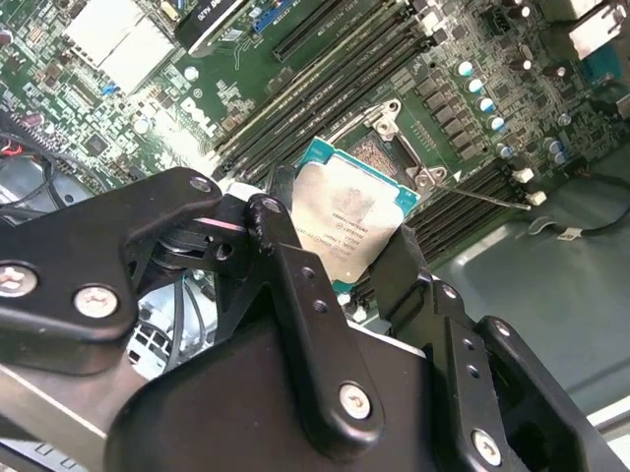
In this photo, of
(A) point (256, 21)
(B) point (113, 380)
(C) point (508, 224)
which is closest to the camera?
(B) point (113, 380)

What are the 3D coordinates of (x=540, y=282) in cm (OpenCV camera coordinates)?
(13.6, 2.9, 23.1)

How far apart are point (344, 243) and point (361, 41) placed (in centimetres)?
14.2

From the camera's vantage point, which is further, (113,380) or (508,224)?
(508,224)

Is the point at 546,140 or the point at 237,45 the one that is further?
the point at 546,140

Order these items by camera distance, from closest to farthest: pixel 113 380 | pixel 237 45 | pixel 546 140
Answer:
pixel 113 380 < pixel 237 45 < pixel 546 140

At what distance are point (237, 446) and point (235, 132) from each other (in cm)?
21.9

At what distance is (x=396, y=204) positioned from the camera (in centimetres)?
14.2

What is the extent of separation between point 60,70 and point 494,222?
301 mm

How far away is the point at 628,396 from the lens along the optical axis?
15.1 cm

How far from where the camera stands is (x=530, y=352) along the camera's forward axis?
0.356 feet

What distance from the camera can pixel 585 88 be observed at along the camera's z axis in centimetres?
24.4

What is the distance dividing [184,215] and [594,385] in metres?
0.181

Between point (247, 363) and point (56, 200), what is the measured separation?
0.254 m

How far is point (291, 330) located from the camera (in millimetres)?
72

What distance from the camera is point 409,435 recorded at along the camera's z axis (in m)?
0.070

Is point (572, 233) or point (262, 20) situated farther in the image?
point (572, 233)

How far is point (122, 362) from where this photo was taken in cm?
6.4

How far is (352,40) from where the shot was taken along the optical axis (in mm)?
226

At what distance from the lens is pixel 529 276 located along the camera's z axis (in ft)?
0.789

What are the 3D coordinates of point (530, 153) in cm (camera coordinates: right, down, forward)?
(14.7, -5.4, 26.1)

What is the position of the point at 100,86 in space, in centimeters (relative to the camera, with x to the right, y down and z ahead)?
(-12.9, -9.0, 23.5)

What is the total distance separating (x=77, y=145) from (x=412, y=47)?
0.219m
